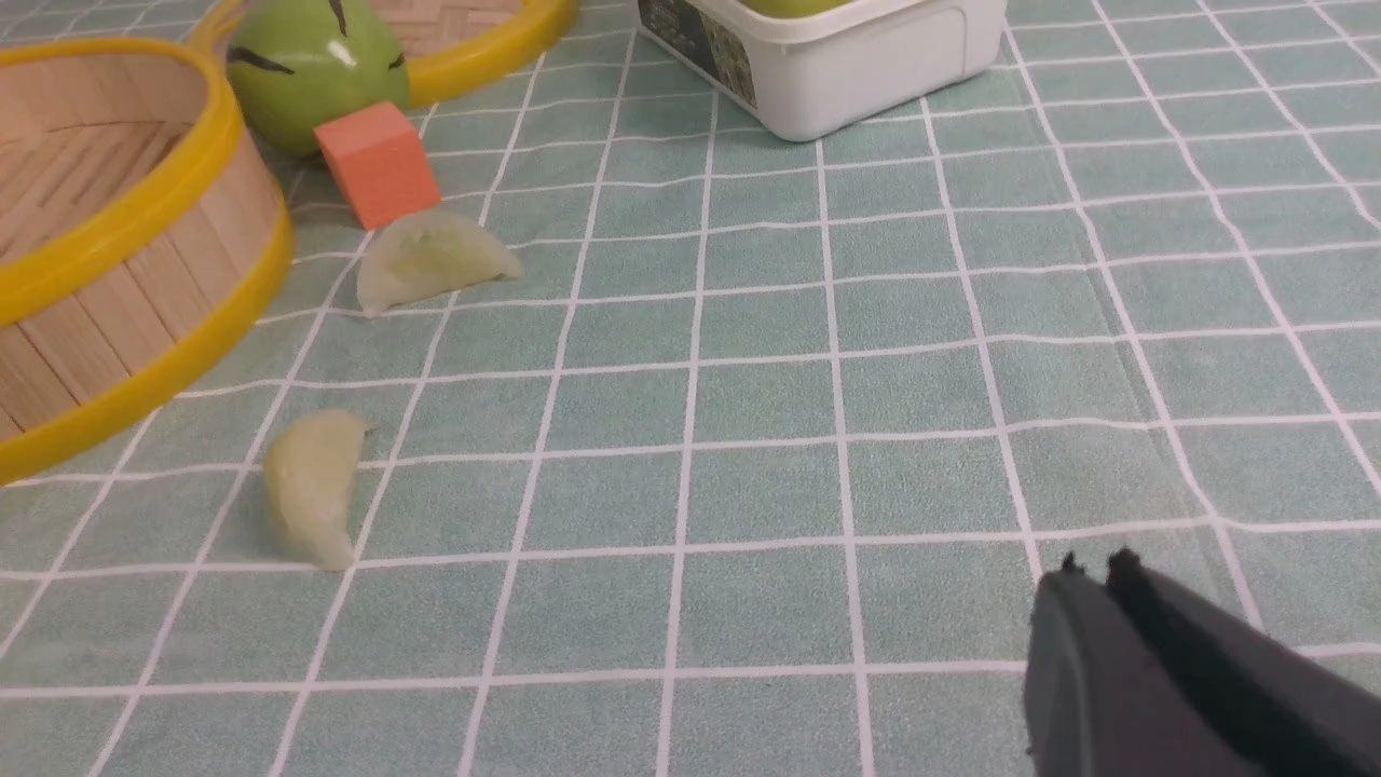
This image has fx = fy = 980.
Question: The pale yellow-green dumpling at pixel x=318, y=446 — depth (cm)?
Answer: 29.5 cm.

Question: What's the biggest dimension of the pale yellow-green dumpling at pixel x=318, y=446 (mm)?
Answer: 46 mm.

